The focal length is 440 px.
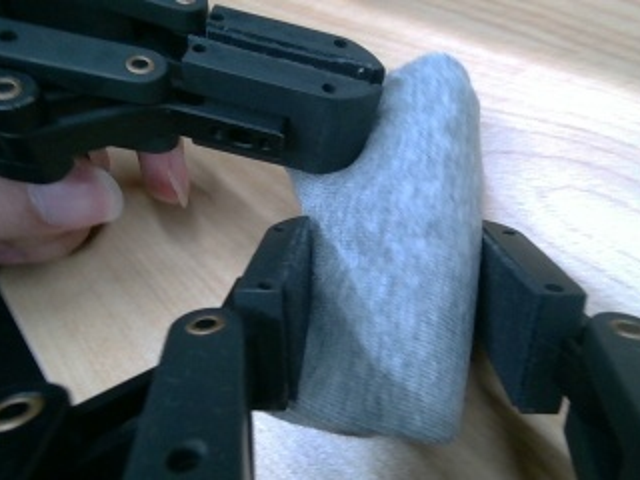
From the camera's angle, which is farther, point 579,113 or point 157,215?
point 157,215

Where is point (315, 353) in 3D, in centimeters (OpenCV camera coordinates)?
(-0.1, 2.1, 8.0)

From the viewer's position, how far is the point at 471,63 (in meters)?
0.14

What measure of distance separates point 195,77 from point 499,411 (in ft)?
0.32

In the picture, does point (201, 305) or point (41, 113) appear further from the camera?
point (201, 305)

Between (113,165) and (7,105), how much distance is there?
0.370 ft

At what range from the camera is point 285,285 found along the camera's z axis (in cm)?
6.9

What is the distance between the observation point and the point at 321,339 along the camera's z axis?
0.08m

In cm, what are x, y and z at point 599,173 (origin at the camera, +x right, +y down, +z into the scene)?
(7.1, -1.7, 10.5)

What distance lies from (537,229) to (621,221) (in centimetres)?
1.9

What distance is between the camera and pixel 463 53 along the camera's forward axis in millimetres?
138

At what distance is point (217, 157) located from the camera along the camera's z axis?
16.4cm

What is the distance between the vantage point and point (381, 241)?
0.08 m

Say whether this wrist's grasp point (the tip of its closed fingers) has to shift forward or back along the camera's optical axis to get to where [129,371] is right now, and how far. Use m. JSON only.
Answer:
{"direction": "forward", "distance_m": 0.029}

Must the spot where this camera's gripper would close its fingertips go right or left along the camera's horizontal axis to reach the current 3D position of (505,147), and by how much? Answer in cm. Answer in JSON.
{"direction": "right", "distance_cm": 3.5}

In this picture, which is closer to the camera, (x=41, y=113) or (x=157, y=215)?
(x=41, y=113)

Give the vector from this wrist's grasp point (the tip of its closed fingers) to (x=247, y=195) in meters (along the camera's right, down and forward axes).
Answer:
(-0.042, -0.022, 0.039)

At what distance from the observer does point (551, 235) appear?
0.10 m

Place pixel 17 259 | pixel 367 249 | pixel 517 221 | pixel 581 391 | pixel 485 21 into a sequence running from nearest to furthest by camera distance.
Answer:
1. pixel 581 391
2. pixel 367 249
3. pixel 517 221
4. pixel 485 21
5. pixel 17 259

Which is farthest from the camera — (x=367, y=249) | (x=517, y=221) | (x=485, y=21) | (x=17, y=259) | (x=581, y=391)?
(x=17, y=259)

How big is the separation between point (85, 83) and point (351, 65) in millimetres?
53

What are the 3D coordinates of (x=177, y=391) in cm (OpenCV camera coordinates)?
(-1.7, 1.8, 5.3)

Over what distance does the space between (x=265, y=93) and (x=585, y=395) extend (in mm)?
78

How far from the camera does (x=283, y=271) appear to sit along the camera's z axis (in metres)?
0.07

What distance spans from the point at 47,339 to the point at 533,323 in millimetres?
162

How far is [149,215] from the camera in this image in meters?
0.17

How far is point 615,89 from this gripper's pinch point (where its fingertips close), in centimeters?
7.9
